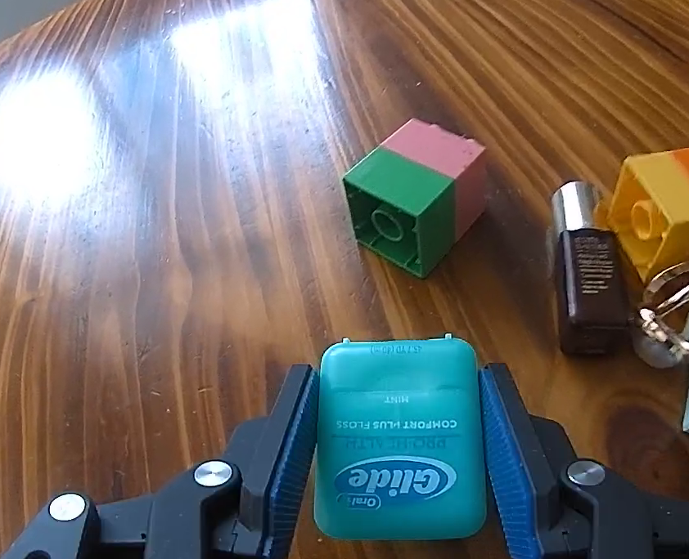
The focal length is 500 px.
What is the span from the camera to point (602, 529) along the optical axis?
62mm

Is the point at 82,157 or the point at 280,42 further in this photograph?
the point at 280,42

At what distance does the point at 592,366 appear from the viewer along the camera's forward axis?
138mm

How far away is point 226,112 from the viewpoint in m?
0.255

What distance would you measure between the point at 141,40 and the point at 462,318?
350 millimetres

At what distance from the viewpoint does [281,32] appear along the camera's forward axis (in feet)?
1.002

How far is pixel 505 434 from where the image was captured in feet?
0.298

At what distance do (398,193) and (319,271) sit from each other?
0.147 ft

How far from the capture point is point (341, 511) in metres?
0.107

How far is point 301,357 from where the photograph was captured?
0.525ft

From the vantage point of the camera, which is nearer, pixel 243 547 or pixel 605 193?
pixel 243 547

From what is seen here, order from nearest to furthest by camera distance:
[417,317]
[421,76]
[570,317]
1. [570,317]
2. [417,317]
3. [421,76]

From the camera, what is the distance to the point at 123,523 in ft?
0.241

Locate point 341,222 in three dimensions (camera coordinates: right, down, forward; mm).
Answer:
(-1, -22, 192)

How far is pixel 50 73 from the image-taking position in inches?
14.28

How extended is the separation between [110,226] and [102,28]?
30.8 cm

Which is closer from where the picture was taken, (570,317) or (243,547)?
(243,547)

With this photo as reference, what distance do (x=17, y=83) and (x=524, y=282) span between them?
1.519 ft

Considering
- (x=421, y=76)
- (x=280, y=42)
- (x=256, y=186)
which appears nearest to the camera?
(x=256, y=186)

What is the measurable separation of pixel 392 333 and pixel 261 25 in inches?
10.34

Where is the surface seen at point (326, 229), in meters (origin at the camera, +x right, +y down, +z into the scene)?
(-0.007, -0.019, 0.191)

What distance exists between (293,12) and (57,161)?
19.2cm

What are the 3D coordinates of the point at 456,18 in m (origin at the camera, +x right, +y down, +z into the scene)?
(0.068, -0.164, 0.281)
